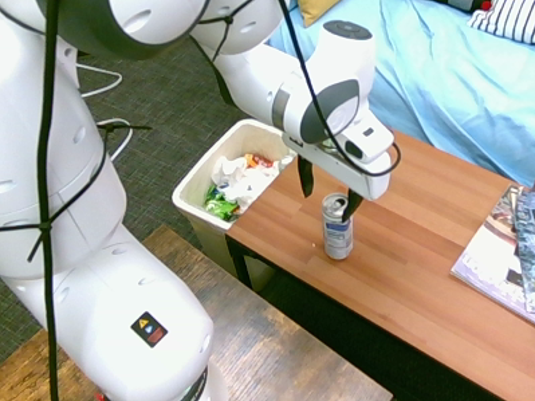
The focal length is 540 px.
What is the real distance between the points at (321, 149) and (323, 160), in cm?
1.9
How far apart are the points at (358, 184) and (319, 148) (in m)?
0.086
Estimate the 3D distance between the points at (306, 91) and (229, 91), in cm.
11.9
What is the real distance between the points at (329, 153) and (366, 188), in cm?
8.2
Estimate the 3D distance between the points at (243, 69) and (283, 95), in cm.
7.0
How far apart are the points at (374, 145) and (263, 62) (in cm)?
20.1
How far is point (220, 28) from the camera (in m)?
0.470
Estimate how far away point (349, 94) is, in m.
0.687
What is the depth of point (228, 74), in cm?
69.1
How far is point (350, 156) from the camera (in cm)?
79.4
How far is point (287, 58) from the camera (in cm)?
70.6
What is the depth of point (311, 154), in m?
0.875
